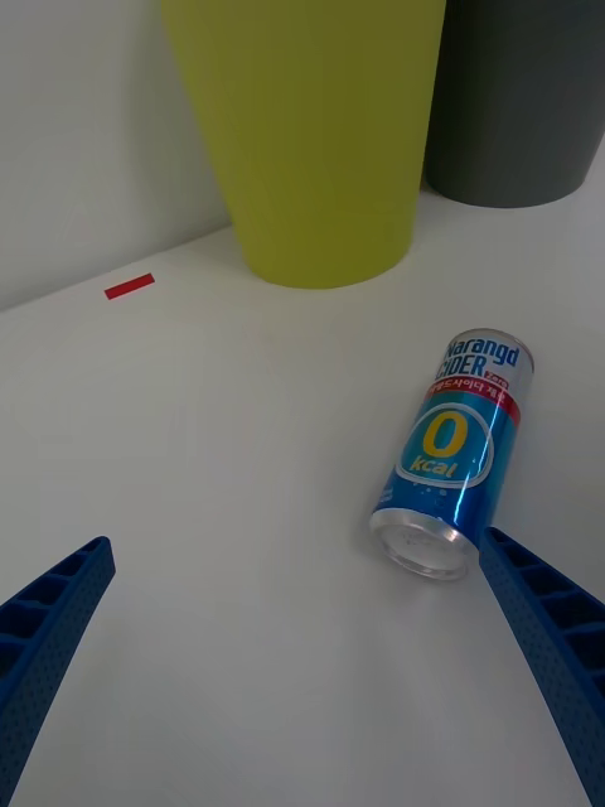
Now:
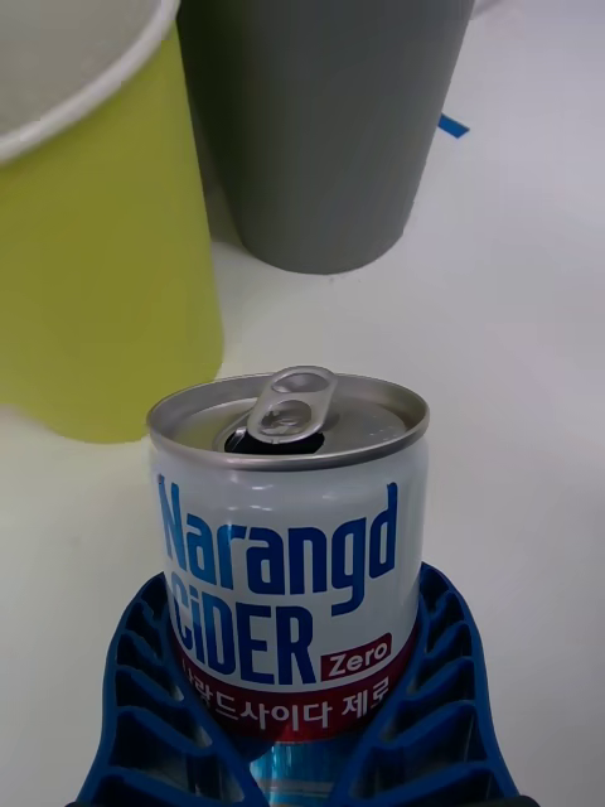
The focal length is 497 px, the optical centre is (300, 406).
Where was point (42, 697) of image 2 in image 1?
[228, 427]
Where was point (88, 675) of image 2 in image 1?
[269, 419]
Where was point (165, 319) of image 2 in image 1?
[395, 147]
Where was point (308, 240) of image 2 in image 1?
[500, 167]
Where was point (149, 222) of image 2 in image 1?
[415, 33]
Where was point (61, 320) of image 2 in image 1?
[336, 97]
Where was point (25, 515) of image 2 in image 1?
[234, 322]
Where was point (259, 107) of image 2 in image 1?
[489, 24]
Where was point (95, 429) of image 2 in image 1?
[306, 261]
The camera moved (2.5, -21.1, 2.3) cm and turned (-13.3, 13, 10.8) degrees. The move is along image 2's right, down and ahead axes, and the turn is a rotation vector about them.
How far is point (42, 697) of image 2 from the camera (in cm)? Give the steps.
Match in image 1: (228, 427)
Lens distortion: small
With the camera's turn undone = (228, 427) rotated by (13.3, -13, -10.8) degrees = (99, 334)
Parallax in y = 334 − 697 = -363 px
Pixels from centre = 334 − 406 = -72 px
Depth = (focal length × move down − pixels from centre × move ahead) ÷ parallax = (497 × (-21.1) − (-72) × 2.3) ÷ (-363) = (-10486.7 − (-165.6)) ÷ (-363) = -10321.1 ÷ (-363) = 28.4 cm
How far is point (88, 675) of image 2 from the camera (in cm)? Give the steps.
Match in image 1: (269, 419)
Lens distortion: small
With the camera's turn undone = (269, 419) rotated by (13.3, -13, -10.8) degrees = (142, 318)
Parallax in y = 318 − 675 = -357 px
Pixels from centre = 318 − 406 = -88 px
Depth = (focal length × move down − pixels from centre × move ahead) ÷ parallax = (497 × (-21.1) − (-88) × 2.3) ÷ (-357) = (-10486.7 − (-202.4)) ÷ (-357) = -10284.3 ÷ (-357) = 28.8 cm
